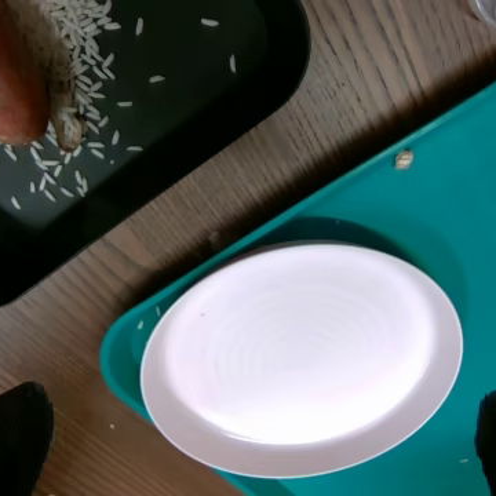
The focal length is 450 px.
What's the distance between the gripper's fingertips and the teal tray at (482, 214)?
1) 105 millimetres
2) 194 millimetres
2)
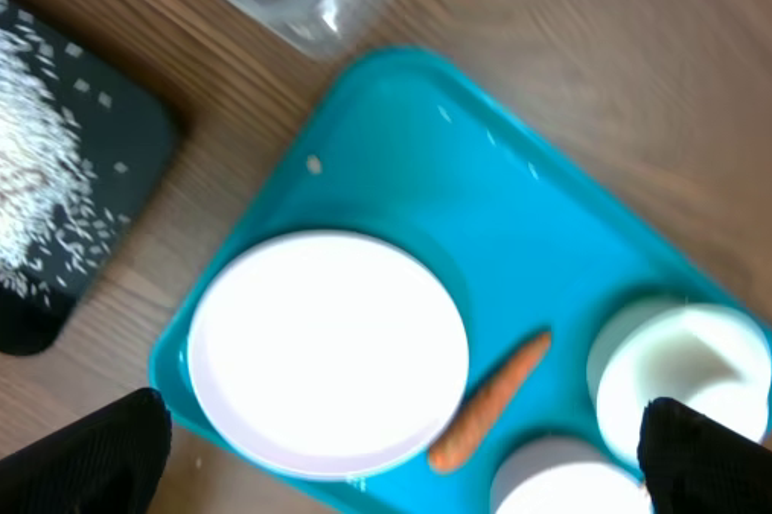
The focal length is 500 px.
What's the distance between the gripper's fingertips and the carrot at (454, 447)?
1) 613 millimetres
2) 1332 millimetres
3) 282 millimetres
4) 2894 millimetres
3)
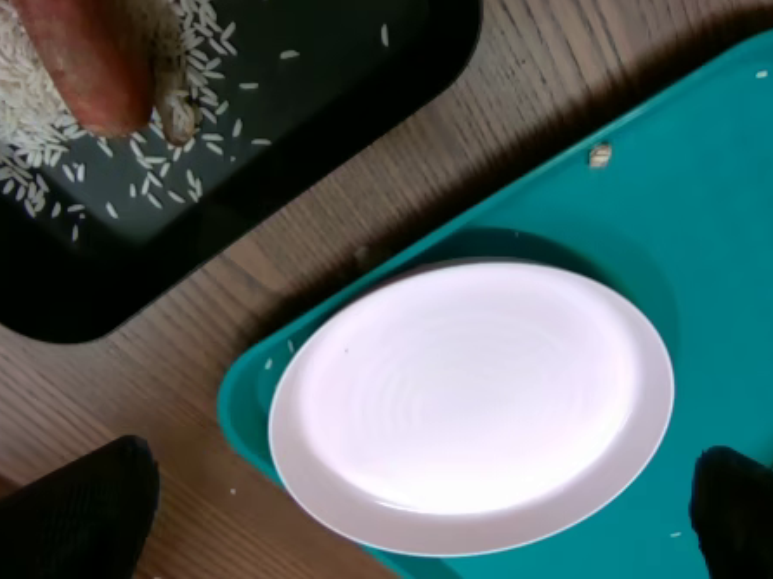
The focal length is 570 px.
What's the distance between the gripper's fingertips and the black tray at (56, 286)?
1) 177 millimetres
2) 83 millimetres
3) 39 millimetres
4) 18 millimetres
1)
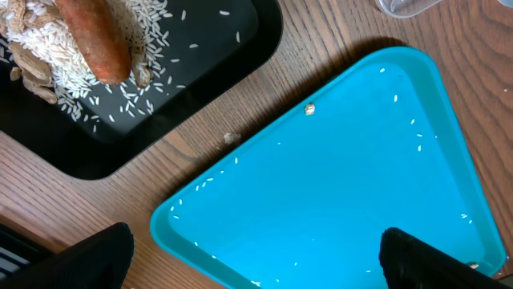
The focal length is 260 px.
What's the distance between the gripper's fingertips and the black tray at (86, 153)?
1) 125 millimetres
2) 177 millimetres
2)
